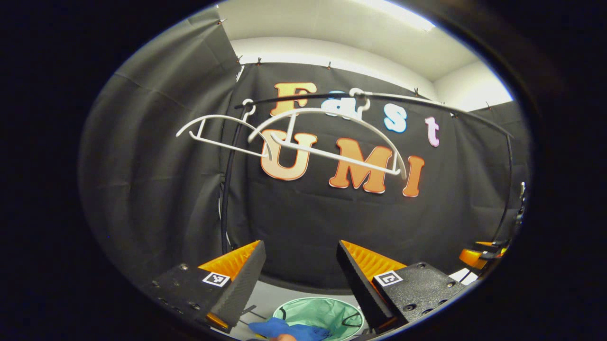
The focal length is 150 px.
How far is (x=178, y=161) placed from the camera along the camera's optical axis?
528 mm

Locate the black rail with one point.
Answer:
(427, 102)

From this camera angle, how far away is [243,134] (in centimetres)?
87.4

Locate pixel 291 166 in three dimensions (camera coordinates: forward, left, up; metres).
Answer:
(0.831, 0.060, 0.040)

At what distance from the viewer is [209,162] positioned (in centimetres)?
78.2

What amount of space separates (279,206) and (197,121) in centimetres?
69.8

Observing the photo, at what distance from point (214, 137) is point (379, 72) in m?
1.375

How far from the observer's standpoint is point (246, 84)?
879 millimetres

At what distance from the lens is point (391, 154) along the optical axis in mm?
772

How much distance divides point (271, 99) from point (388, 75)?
1158 millimetres

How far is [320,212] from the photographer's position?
835mm

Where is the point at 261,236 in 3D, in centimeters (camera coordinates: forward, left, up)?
(88.6, 27.3, -46.9)

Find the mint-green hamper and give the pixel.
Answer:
(332,313)

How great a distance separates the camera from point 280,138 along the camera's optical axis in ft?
2.667

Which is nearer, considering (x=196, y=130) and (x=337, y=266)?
(x=196, y=130)

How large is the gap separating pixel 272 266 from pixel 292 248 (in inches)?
10.53

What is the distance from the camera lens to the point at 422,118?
0.764 meters

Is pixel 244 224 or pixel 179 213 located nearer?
pixel 179 213
